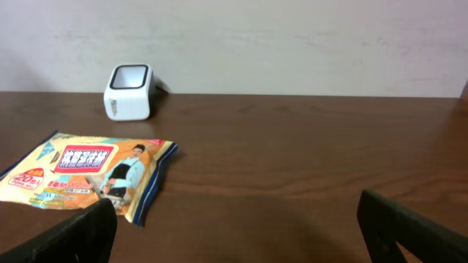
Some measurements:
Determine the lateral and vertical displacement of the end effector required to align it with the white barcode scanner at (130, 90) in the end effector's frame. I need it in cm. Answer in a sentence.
The gripper should go 20.3 centimeters to the left and 5.0 centimeters down.

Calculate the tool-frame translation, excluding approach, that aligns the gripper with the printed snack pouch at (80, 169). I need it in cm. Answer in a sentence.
In the gripper's frame, pointing the fingers straight at the printed snack pouch at (80, 169) calls for a shift of 19.9 centimeters to the left and 10.3 centimeters down.

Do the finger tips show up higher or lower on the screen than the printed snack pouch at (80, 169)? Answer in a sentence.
The finger tips are lower in the image.

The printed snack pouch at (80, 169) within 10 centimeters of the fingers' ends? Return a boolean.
false

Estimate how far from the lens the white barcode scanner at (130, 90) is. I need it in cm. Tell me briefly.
46.8 centimeters or so.

